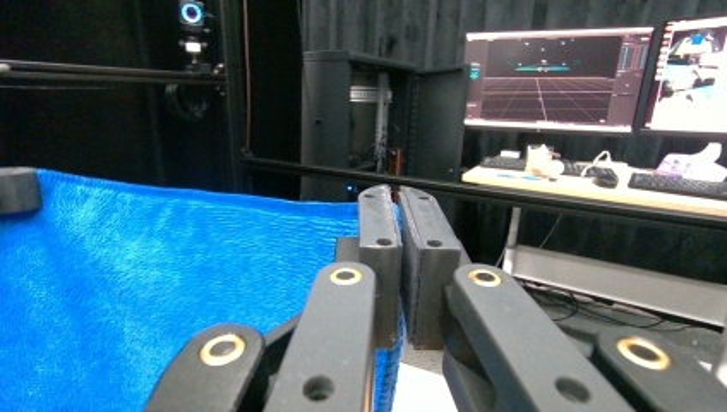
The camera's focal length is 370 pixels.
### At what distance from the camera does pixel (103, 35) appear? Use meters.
Around 1.11 m.

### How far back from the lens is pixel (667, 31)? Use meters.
Around 1.18 m.

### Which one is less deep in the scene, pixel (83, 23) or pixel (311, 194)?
Pixel (83, 23).

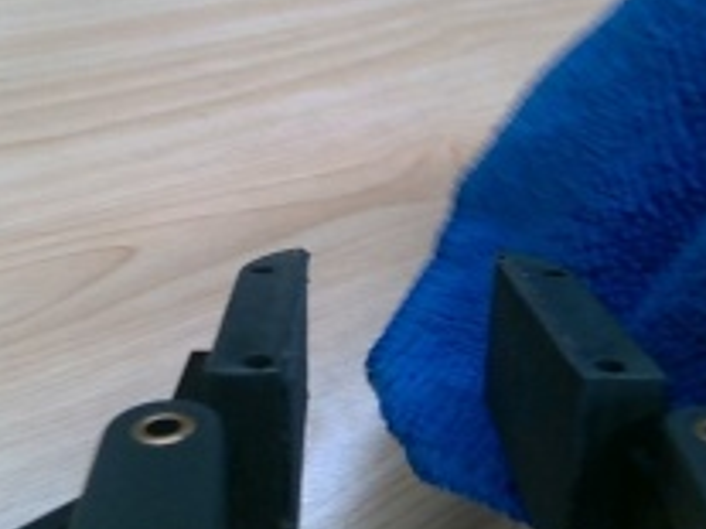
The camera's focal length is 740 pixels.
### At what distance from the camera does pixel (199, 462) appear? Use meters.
Around 0.06 m.

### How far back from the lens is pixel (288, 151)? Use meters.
Around 0.22 m.

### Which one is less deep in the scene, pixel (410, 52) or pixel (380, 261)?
Pixel (380, 261).

